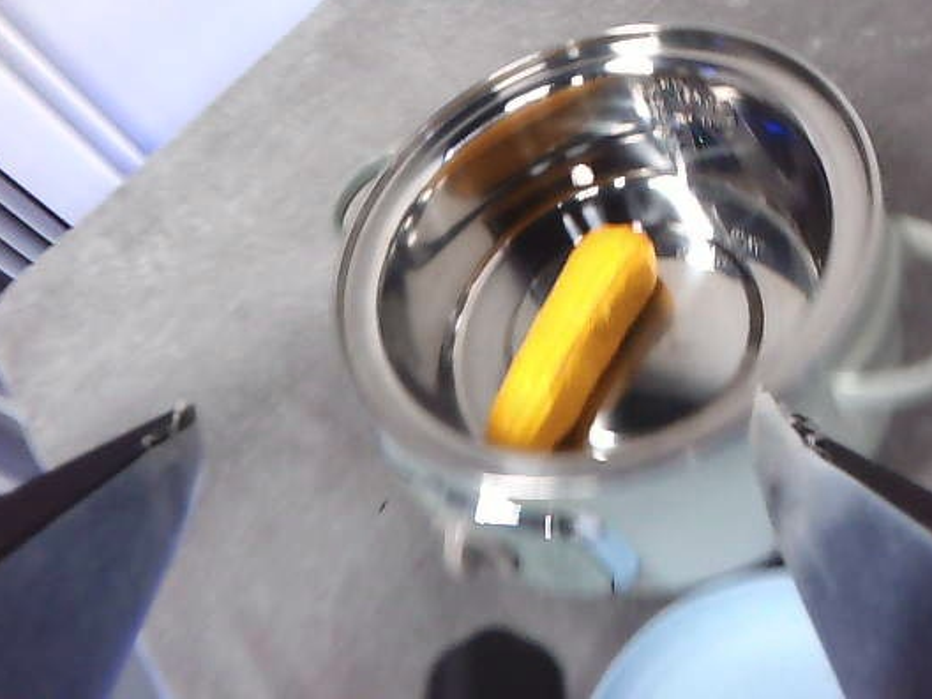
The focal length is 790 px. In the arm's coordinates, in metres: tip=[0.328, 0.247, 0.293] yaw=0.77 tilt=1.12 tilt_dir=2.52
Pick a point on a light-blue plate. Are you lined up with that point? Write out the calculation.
Light-blue plate: pixel (699, 648)
Going straight down, the gripper lands: below the picture
Gap right in the picture: about 0.008 m
Gap up in the picture: about 0.037 m
Picture right, in the arm's axes = (cos(yaw), sin(yaw)) = (cos(0.77), sin(0.77)) = (0.718, 0.696)
Picture up, in the arm's axes = (-sin(yaw), cos(yaw)) = (-0.696, 0.718)
Move = gap right * picture right + gap up * picture up = 0.008 * (0.718, 0.696) + 0.037 * (-0.696, 0.718) = (-0.020, 0.032) m
New position = tip + move = (0.328, 0.247) + (-0.020, 0.032) = (0.308, 0.279) m
Length of the move = sqrt((-0.020)^2 + 0.032^2) = 0.038 m
Lined up (within 0.02 m)? 0.038 >= 0.02, so no
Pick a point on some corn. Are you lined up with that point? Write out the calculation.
Corn: pixel (576, 338)
Going straight down, the gripper lands: below the picture
Gap right in the picture: about -0.019 m
Gap up in the picture: about 0.152 m
Picture right, in the arm's axes = (cos(yaw), sin(yaw)) = (cos(0.77), sin(0.77)) = (0.718, 0.696)
Picture up, in the arm's axes = (-sin(yaw), cos(yaw)) = (-0.696, 0.718)
Move = gap right * picture right + gap up * picture up = -0.019 * (0.718, 0.696) + 0.152 * (-0.696, 0.718) = (-0.119, 0.096) m
New position = tip + move = (0.328, 0.247) + (-0.119, 0.096) = (0.209, 0.343) m
Length of the move = sqrt((-0.119)^2 + 0.096^2) = 0.153 m
Lined up (within 0.02 m)? 0.153 >= 0.02, so no
